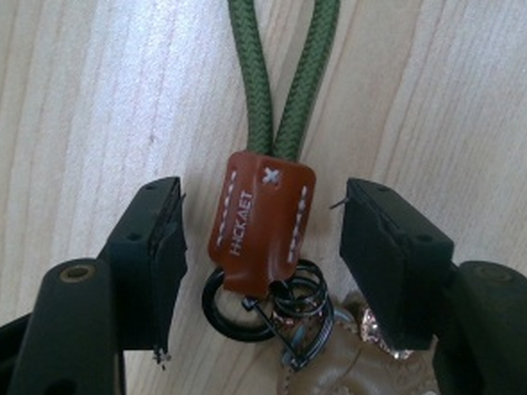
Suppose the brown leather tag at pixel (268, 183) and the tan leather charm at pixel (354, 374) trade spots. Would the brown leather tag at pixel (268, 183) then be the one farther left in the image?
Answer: No
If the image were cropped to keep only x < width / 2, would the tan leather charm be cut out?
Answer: Yes
